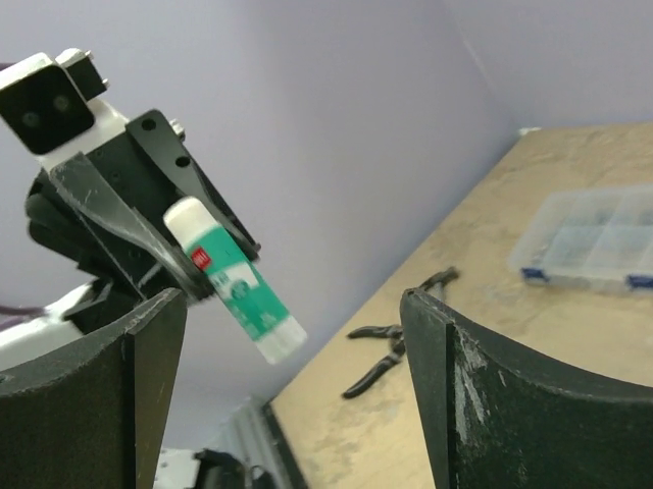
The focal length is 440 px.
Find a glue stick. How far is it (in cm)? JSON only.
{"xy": [258, 310], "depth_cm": 18.1}
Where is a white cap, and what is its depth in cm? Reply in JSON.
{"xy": [189, 219], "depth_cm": 17.9}
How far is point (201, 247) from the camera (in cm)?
17.9
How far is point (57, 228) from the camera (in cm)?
32.3
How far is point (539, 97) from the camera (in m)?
0.77
